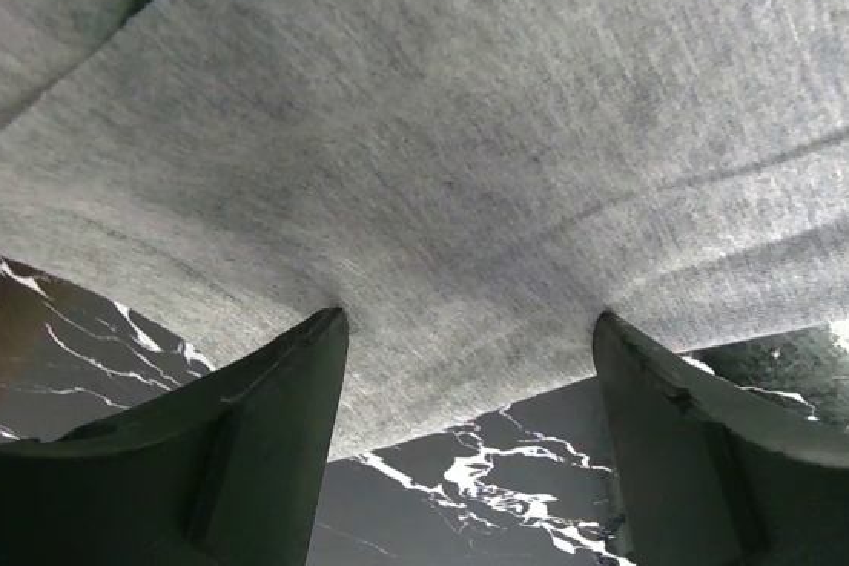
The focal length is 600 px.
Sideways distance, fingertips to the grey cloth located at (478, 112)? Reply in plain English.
About 0.002 meters to the right, I think.
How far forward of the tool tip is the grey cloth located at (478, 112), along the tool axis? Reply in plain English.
Still 0.010 meters.
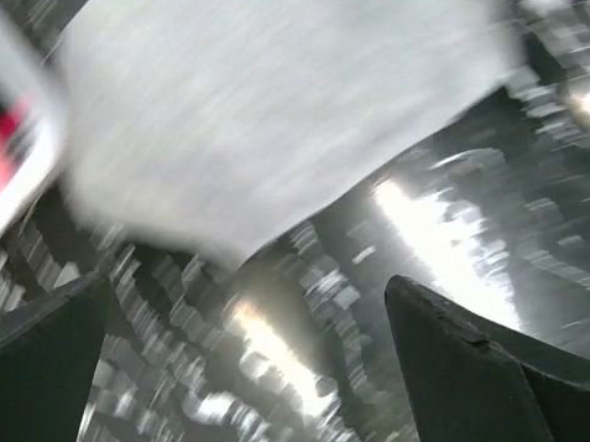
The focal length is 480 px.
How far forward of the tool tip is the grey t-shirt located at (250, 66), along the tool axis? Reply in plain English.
Still 0.226 meters.
